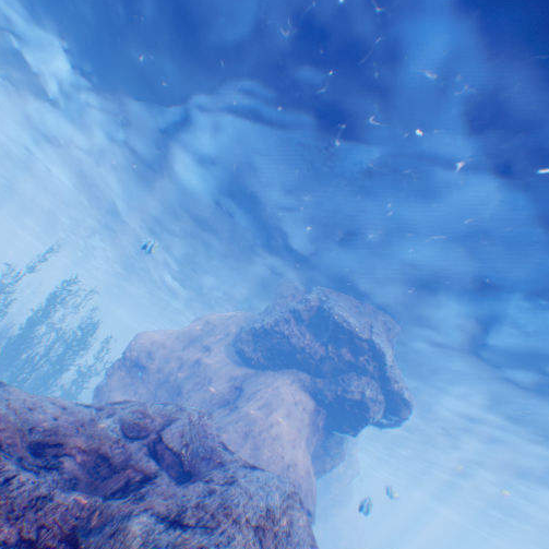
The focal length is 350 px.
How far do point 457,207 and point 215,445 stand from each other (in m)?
7.96

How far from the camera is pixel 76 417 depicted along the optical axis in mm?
5669

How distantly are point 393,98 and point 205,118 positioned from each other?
582 cm

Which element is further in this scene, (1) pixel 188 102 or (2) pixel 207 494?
(1) pixel 188 102

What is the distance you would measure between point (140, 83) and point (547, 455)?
24452 millimetres

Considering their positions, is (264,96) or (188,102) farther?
(188,102)

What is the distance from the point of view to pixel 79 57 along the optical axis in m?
11.6

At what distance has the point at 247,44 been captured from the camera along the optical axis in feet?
27.1

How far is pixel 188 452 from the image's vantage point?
663 centimetres

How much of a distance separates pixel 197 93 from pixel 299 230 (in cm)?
566

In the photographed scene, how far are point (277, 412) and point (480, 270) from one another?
764cm

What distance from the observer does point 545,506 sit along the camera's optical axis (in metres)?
24.9

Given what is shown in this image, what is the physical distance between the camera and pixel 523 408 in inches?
602

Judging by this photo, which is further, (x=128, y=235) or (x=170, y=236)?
(x=128, y=235)

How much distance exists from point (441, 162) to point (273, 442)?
358 inches

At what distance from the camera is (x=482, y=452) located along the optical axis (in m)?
22.4

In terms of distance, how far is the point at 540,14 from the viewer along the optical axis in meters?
5.53

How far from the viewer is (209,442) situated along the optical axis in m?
7.04

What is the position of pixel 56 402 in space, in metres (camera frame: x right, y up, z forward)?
(-3.67, -2.15, 5.64)

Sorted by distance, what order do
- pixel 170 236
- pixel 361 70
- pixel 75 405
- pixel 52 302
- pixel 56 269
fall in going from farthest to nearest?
pixel 56 269 → pixel 170 236 → pixel 52 302 → pixel 361 70 → pixel 75 405

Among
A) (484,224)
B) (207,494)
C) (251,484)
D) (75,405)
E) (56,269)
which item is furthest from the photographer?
(56,269)

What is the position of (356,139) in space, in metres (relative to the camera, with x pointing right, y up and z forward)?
(1.99, 3.32, 8.82)

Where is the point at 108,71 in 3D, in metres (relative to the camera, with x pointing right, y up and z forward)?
(-5.47, 6.65, 11.46)
